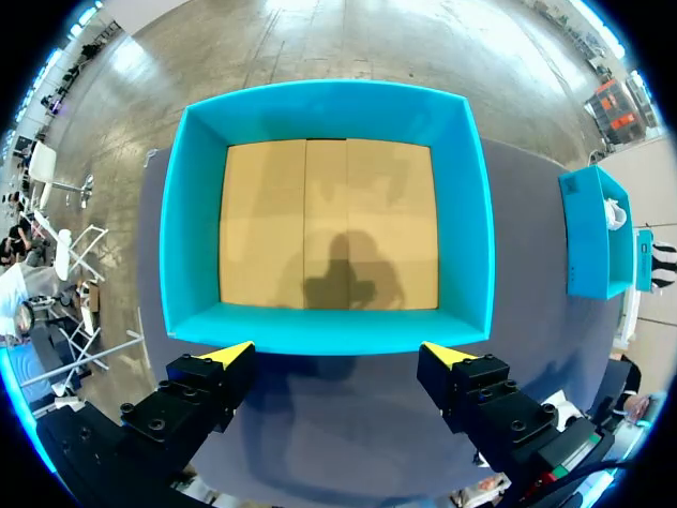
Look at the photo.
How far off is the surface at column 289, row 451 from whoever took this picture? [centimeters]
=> 33.1
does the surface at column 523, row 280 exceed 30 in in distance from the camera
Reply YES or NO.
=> NO
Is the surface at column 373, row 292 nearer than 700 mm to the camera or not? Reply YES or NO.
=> YES
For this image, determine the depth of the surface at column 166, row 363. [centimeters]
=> 33.5
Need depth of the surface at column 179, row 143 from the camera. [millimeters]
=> 207
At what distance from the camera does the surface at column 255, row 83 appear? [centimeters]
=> 109.4
